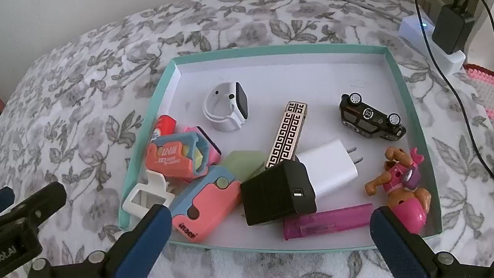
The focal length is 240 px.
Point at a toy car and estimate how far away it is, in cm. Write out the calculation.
Pixel: (371, 119)
Edges: (362, 135), (376, 109)
Size in the image = sqrt((376 - 362)^2 + (135 - 109)^2) = 30 px
Physical size: about 2.8 cm
Depth = focal length * physical size / size in the image = 240 * 2.8 / 30 = 22.4 cm
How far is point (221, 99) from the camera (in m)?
0.258
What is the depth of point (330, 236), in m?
0.192
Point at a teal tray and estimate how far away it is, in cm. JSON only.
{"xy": [399, 79], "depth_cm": 24.7}
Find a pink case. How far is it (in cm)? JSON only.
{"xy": [202, 208], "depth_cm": 19.2}
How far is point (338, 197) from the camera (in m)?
0.209
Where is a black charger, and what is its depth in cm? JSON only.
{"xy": [276, 197], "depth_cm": 17.1}
